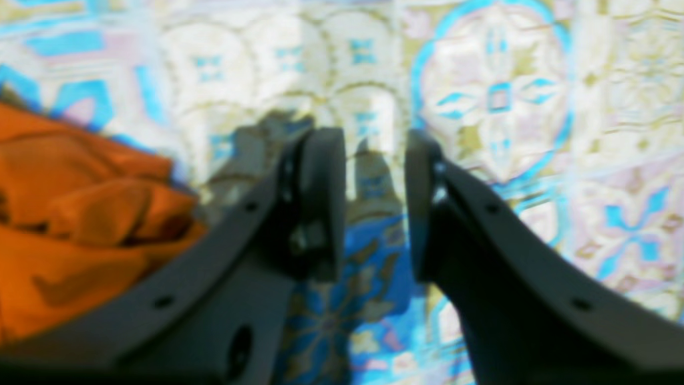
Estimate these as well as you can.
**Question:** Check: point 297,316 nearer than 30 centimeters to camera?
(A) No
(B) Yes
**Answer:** B

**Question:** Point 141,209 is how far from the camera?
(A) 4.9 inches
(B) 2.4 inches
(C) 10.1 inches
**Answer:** A

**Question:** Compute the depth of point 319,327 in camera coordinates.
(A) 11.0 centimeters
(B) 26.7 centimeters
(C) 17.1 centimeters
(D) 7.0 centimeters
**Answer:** C

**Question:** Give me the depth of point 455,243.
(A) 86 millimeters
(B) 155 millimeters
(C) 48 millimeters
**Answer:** A

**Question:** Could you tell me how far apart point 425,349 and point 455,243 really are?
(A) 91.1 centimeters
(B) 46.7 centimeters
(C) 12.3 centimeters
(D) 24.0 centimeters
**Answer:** C

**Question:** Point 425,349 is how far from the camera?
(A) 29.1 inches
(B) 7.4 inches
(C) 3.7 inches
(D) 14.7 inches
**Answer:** B

